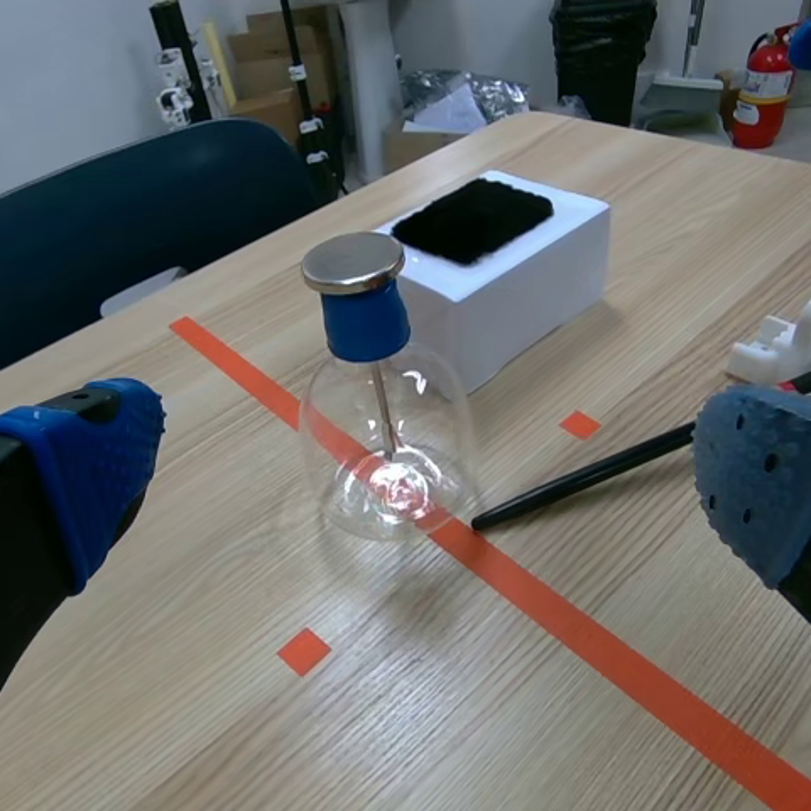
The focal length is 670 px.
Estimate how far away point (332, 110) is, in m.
2.417
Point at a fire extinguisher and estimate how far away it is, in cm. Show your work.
Location: (766, 93)
Opposite edges: (745, 80), (790, 91)
Span in the image = √((790 - 745)² + (91 - 80)²) = 46 px
Actual span ≈ 15.6 cm
Depth = focal length · actual span / span in the image = 670 · 15.6 / 46 = 227.2 cm
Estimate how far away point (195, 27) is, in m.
2.155
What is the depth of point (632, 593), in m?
0.325
